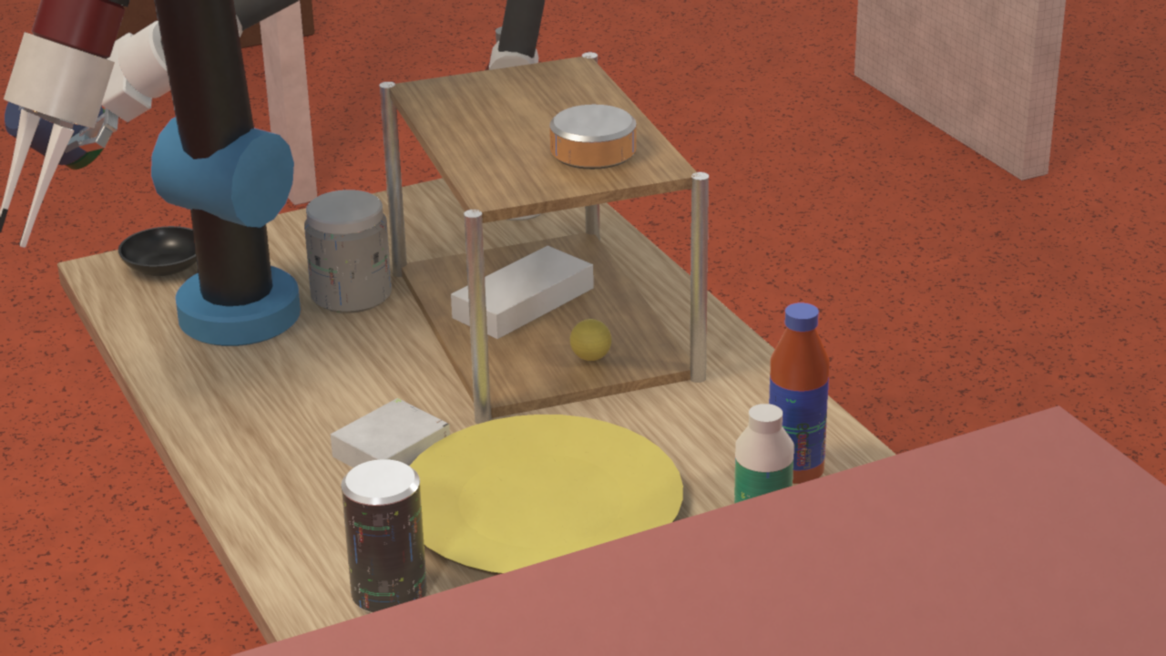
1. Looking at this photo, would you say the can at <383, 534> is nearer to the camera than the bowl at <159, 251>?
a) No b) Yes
b)
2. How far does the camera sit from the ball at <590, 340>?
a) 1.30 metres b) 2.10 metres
b)
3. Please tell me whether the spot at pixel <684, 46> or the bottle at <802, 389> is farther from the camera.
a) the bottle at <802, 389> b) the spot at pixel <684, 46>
b)
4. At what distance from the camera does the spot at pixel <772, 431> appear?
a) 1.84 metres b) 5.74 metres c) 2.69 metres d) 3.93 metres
a)
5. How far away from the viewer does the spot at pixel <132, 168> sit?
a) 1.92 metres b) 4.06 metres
b)
